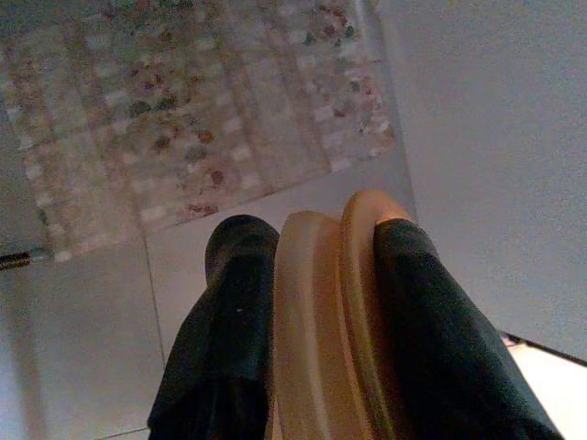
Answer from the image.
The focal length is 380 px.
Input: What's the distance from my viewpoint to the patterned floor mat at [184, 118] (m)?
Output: 0.660
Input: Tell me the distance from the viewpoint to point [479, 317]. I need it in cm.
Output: 6.1
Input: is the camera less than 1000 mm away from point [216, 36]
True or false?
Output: True
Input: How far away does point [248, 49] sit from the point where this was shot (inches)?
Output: 26.8
